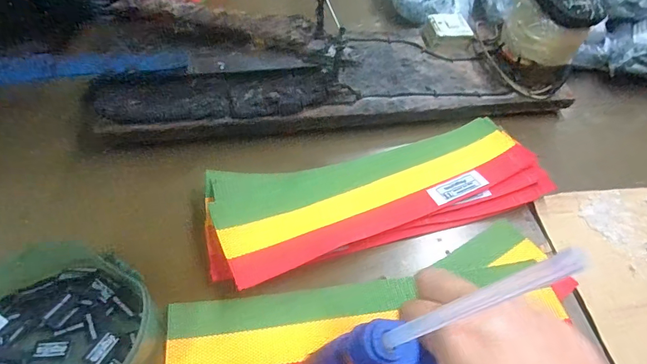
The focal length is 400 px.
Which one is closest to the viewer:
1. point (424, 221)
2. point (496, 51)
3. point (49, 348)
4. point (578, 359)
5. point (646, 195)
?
point (578, 359)

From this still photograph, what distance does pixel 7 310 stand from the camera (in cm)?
29.3

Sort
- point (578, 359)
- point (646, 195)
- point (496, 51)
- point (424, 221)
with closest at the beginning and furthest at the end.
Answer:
point (578, 359) → point (424, 221) → point (646, 195) → point (496, 51)

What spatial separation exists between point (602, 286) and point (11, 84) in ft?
1.851

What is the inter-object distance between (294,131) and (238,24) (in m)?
0.129

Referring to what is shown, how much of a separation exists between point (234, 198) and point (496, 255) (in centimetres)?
23.7

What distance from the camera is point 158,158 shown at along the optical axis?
385 millimetres

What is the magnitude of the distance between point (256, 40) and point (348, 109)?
12.0cm

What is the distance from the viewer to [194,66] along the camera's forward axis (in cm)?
39.7

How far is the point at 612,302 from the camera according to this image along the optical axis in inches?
13.02

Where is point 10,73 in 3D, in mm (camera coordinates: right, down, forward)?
(-308, -107, 393)

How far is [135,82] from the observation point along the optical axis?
1.271 ft

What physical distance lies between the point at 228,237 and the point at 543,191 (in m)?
0.294

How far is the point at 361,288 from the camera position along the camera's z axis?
31.8 centimetres

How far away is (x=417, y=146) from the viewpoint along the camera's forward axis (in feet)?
1.351

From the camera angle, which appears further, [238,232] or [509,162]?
[509,162]

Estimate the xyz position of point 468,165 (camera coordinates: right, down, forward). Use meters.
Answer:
(0.140, -0.016, 0.386)

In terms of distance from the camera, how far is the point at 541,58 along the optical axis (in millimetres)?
424

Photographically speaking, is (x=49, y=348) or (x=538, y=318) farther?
(x=49, y=348)

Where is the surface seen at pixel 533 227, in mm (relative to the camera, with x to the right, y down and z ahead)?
(197, 43, 375)

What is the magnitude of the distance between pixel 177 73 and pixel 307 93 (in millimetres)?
129

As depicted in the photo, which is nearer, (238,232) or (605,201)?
(238,232)

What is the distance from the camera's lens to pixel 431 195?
36.6 cm
